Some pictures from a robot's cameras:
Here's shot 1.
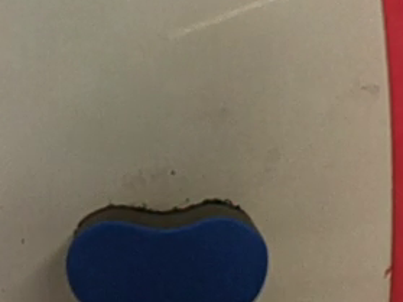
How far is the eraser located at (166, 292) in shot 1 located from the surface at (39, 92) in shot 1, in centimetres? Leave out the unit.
4.5
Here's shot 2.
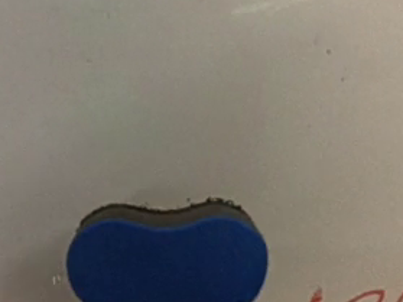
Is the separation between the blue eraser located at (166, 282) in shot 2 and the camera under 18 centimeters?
Yes.
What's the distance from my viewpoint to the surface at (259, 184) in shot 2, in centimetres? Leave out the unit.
14.0
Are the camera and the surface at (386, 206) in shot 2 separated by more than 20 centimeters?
No.
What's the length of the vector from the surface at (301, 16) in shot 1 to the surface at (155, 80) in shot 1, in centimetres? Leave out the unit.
3.1
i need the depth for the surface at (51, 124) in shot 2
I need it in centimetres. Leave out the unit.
12.9
